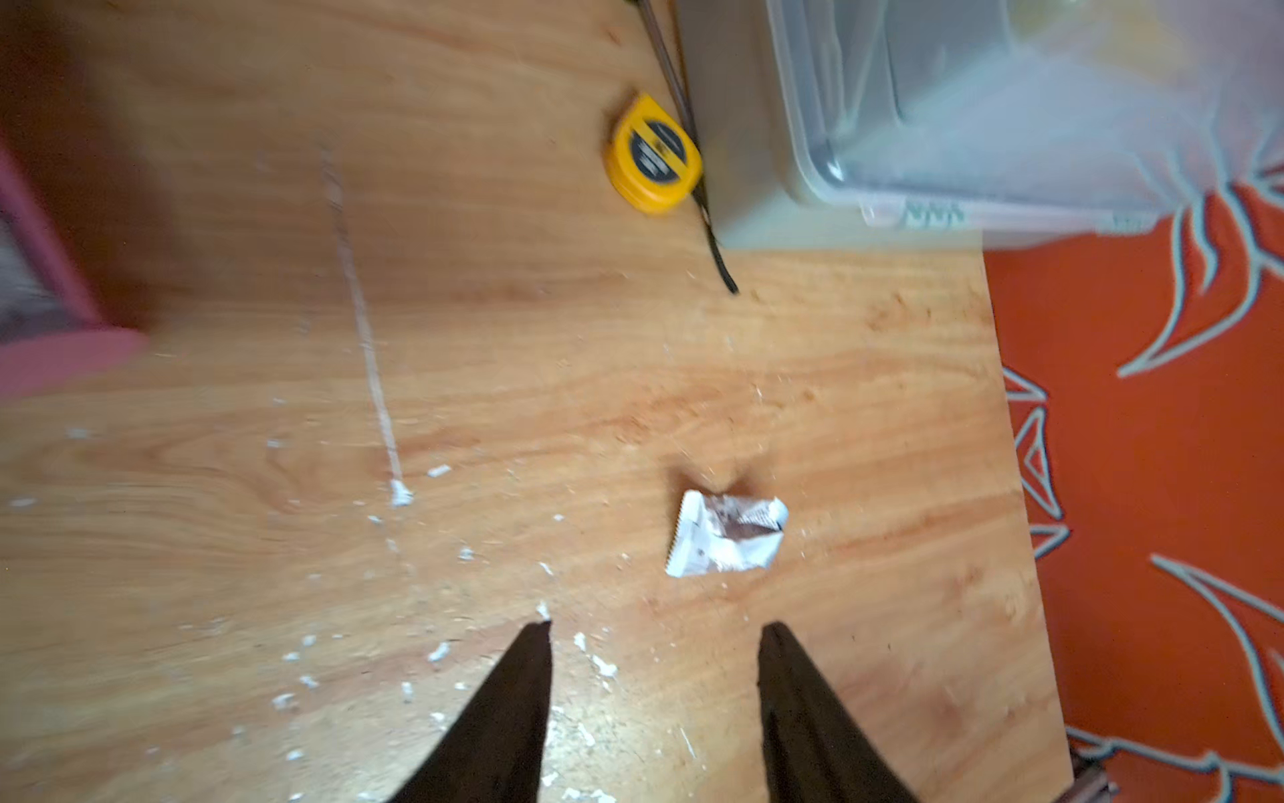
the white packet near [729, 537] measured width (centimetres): 4.5
